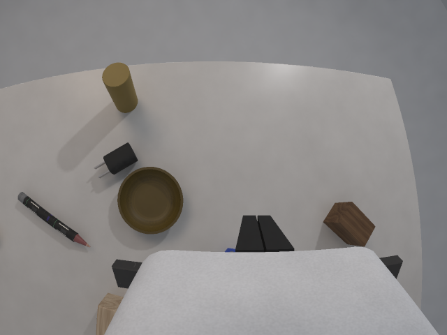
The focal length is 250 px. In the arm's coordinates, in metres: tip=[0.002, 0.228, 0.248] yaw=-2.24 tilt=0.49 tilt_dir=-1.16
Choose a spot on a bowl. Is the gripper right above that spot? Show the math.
Bowl: pixel (150, 200)
Spot straight below the gripper: (211, 216)
Error right in the image ≈ -0.076 m
Error up in the image ≈ 0.017 m
Image right, in the arm's axes = (cos(yaw), sin(yaw)) = (cos(-2.24), sin(-2.24)) = (-0.620, -0.784)
Image up, in the arm's axes = (-sin(yaw), cos(yaw)) = (0.784, -0.620)
Move = error right · image right + error up · image up = -0.076 · (-0.620, -0.784) + 0.017 · (0.784, -0.620) = (0.060, 0.049) m
Target = tip + move = (0.002, 0.228) + (0.060, 0.049) = (0.062, 0.277) m
Distance to move = √(0.060² + 0.049²) = 0.077 m
Lined up (within 0.02 m)? 0.077 ≥ 0.02, so no
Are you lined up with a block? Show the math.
Block: pixel (349, 223)
Spot straight below the gripper: (211, 216)
Error right in the image ≈ 0.181 m
Error up in the image ≈ -0.013 m
Image right, in the arm's axes = (cos(yaw), sin(yaw)) = (cos(-2.24), sin(-2.24)) = (-0.620, -0.784)
Image up, in the arm's axes = (-sin(yaw), cos(yaw)) = (0.784, -0.620)
Move = error right · image right + error up · image up = 0.181 · (-0.620, -0.784) + (-0.013) · (0.784, -0.620) = (-0.122, -0.134) m
Target = tip + move = (0.002, 0.228) + (-0.122, -0.134) = (-0.120, 0.094) m
Distance to move = √((-0.122)² + (-0.134)²) = 0.181 m
Lined up (within 0.02 m)? 0.181 ≥ 0.02, so no
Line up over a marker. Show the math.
Marker: pixel (51, 219)
Spot straight below the gripper: (211, 216)
Error right in the image ≈ -0.207 m
Error up in the image ≈ -0.016 m
Image right, in the arm's axes = (cos(yaw), sin(yaw)) = (cos(-2.24), sin(-2.24)) = (-0.620, -0.784)
Image up, in the arm's axes = (-sin(yaw), cos(yaw)) = (0.784, -0.620)
Move = error right · image right + error up · image up = -0.207 · (-0.620, -0.784) + (-0.016) · (0.784, -0.620) = (0.116, 0.172) m
Target = tip + move = (0.002, 0.228) + (0.116, 0.172) = (0.118, 0.400) m
Distance to move = √(0.116² + 0.172²) = 0.207 m
Lined up to begin with (within 0.02 m)? 0.207 ≥ 0.02, so no
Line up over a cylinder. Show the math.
Cylinder: pixel (120, 86)
Spot straight below the gripper: (211, 216)
Error right in the image ≈ -0.113 m
Error up in the image ≈ 0.130 m
Image right, in the arm's axes = (cos(yaw), sin(yaw)) = (cos(-2.24), sin(-2.24)) = (-0.620, -0.784)
Image up, in the arm's axes = (-sin(yaw), cos(yaw)) = (0.784, -0.620)
Move = error right · image right + error up · image up = -0.113 · (-0.620, -0.784) + 0.130 · (0.784, -0.620) = (0.172, 0.008) m
Target = tip + move = (0.002, 0.228) + (0.172, 0.008) = (0.174, 0.236) m
Distance to move = √(0.172² + 0.008²) = 0.172 m
Lined up to begin with (within 0.02 m)? 0.172 ≥ 0.02, so no
